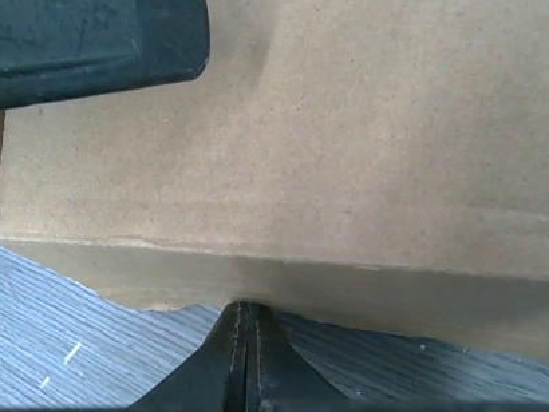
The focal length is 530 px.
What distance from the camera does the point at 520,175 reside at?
7.5cm

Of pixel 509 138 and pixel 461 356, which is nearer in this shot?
pixel 509 138

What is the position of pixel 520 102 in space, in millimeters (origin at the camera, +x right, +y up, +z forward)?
(34, 14, 76)

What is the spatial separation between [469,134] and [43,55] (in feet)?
0.192

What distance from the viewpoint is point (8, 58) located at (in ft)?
0.203

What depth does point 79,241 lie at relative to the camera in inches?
4.07

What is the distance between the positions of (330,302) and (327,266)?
0.031m

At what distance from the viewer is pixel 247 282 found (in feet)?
0.364

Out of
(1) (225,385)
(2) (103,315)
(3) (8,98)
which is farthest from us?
(2) (103,315)

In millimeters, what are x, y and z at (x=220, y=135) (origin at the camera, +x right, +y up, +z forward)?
(-10, 12, 94)

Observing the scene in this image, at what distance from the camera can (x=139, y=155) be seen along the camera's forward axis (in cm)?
9.9

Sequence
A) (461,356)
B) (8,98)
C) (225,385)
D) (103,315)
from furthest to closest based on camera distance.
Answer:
(103,315) → (461,356) → (225,385) → (8,98)

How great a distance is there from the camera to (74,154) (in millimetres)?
105

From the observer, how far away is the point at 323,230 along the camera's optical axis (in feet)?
0.279

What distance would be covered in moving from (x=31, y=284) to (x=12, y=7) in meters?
0.151

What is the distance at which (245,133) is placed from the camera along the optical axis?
0.303 feet

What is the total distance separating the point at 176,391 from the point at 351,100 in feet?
0.179

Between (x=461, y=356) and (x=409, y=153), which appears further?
(x=461, y=356)

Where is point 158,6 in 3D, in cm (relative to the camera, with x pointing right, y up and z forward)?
(-1.6, 2.7, 7.3)

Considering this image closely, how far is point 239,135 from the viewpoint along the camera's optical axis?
93 millimetres

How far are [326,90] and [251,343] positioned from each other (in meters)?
0.055

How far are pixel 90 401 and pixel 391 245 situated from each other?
0.446 ft

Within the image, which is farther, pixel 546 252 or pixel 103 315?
pixel 103 315
